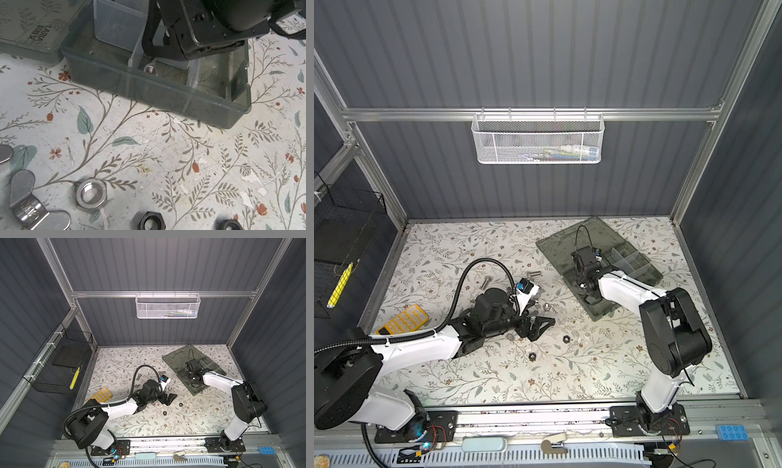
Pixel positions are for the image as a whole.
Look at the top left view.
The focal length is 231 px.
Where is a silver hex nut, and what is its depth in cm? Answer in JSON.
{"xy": [90, 194], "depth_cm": 19.4}
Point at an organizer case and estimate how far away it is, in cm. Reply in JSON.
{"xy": [160, 96], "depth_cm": 24.5}
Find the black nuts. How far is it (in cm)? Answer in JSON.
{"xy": [150, 226], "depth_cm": 20.0}
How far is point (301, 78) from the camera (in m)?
0.39
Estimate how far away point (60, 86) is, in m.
0.25
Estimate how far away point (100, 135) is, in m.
0.23
